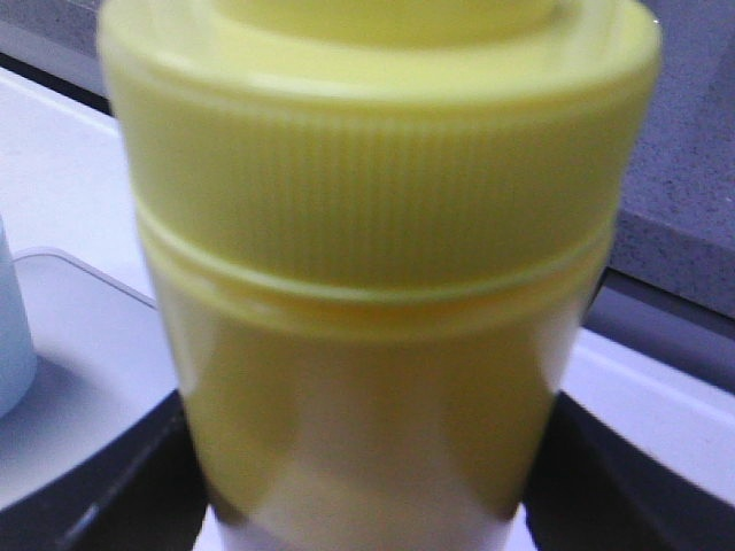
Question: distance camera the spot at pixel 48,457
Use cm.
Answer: 23.7cm

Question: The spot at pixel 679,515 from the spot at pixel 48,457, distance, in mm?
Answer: 244mm

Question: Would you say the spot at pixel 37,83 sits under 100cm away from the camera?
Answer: yes

